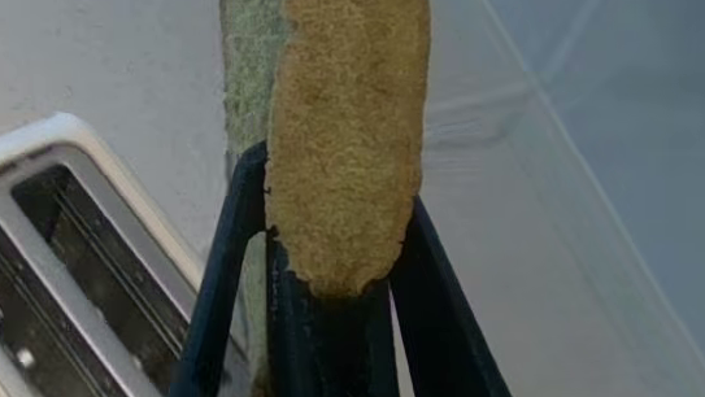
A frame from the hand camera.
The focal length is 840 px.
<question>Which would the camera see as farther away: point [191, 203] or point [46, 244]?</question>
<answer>point [191, 203]</answer>
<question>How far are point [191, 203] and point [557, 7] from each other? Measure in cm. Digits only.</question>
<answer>34.9</answer>
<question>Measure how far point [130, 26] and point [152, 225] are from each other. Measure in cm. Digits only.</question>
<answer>31.1</answer>
